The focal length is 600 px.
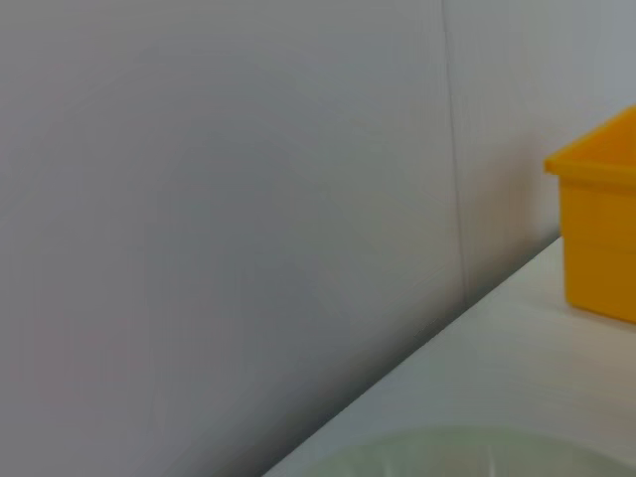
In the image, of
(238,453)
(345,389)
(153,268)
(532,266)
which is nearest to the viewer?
(153,268)

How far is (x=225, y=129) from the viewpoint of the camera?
12.89 inches

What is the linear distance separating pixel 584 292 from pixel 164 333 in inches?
11.60

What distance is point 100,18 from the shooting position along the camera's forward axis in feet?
0.90

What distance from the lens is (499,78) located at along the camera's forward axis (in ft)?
1.55

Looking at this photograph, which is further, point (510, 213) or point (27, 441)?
point (510, 213)

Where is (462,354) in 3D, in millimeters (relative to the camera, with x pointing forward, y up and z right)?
(426, -80, 106)

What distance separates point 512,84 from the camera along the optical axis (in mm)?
485

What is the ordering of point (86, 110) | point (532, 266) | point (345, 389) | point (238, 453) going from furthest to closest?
point (532, 266)
point (345, 389)
point (238, 453)
point (86, 110)

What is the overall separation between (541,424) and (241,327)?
7.19 inches

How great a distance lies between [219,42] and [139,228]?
10.4 cm

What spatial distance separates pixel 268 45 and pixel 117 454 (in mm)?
236

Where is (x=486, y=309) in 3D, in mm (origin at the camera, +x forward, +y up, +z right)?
(472, -53, 136)

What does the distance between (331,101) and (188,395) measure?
0.19 m

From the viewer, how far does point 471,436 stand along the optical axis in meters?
0.32

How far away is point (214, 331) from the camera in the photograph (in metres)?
0.35

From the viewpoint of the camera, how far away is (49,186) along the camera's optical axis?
0.28m

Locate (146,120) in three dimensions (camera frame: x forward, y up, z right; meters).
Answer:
(0.298, 0.059, -0.081)

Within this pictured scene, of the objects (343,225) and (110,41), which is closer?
(110,41)

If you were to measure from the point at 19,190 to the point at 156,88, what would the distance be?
8.0cm

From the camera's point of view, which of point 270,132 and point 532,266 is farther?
point 532,266

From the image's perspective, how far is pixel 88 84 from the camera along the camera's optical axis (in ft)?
0.91

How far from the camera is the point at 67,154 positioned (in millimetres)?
278
